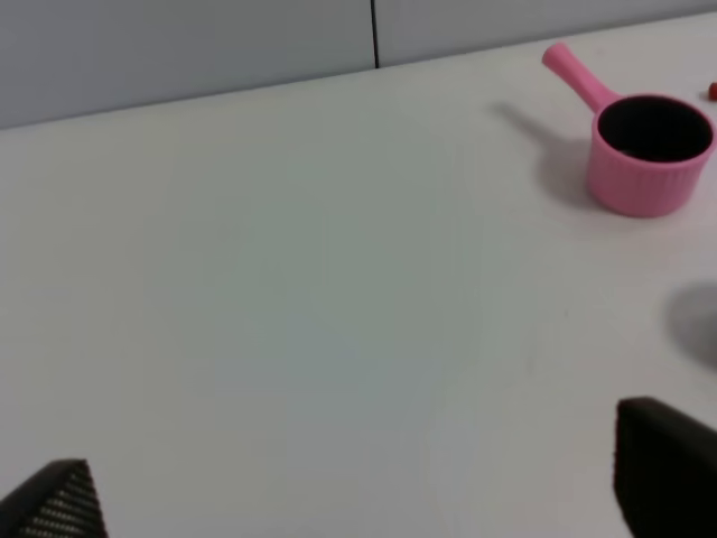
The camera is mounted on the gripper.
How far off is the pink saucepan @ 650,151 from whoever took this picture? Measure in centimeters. 55.2 centimeters
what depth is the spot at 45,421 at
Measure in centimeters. 45.5 centimeters
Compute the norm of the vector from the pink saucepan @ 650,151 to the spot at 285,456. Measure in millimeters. 373 millimeters
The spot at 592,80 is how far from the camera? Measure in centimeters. 56.6 centimeters
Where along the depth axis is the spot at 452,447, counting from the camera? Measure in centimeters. 41.9 centimeters
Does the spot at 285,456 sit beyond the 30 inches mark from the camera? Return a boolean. false
